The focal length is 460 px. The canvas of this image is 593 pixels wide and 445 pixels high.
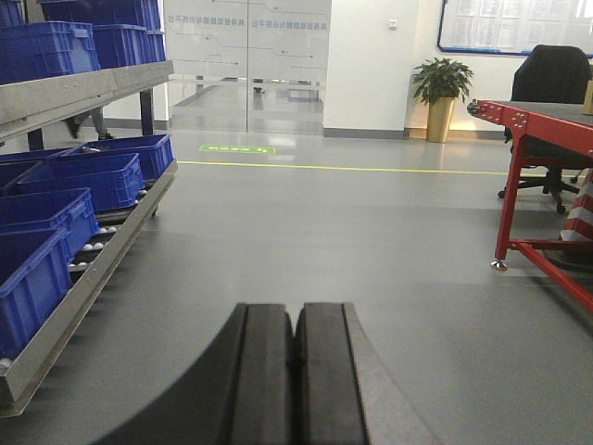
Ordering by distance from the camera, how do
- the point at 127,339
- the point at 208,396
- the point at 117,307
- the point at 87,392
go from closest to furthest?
the point at 208,396 → the point at 87,392 → the point at 127,339 → the point at 117,307

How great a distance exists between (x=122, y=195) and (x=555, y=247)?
204.7 cm

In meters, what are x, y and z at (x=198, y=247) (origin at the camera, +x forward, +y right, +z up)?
(2.348, -0.465, -0.234)

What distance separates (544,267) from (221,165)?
267.0cm

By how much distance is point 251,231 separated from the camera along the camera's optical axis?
101.59 inches

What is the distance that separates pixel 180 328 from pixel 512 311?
1.36 metres

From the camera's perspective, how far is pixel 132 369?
1464mm

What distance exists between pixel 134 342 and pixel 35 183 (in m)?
0.76

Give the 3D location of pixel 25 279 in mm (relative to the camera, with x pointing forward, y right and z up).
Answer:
(1020, -591, -174)

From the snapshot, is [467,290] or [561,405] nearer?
[561,405]

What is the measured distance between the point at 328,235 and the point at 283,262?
17.73 inches

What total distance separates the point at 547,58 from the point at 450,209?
55.37 inches

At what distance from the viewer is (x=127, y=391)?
4.508 feet

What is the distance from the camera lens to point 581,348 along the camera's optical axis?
167.7cm

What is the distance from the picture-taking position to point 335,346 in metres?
0.10

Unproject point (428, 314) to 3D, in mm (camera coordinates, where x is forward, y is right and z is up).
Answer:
(1846, 569, -459)

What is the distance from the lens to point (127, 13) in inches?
80.44

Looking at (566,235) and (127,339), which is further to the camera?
(566,235)

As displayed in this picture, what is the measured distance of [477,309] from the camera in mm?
1900

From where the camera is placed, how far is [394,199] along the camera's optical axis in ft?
10.66

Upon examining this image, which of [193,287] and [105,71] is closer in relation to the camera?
[105,71]

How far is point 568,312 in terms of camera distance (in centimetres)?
190.5

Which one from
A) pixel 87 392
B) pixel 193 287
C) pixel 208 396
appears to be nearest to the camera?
pixel 208 396
